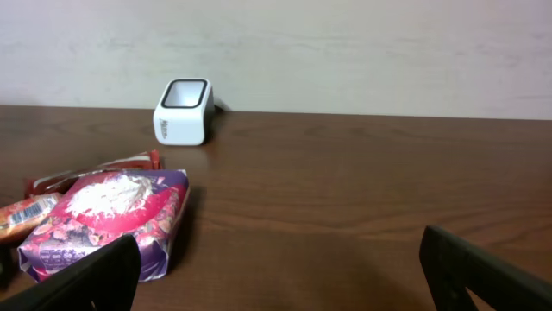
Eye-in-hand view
Teleop check — nudging the hand 32 centimetres forward, would it still be short of the packet at 125,202? (Y/N)
=> N.
Which way, and how far, should the hand shift sideways to be centered on the packet at 125,202?
=> Left 14.6 centimetres.
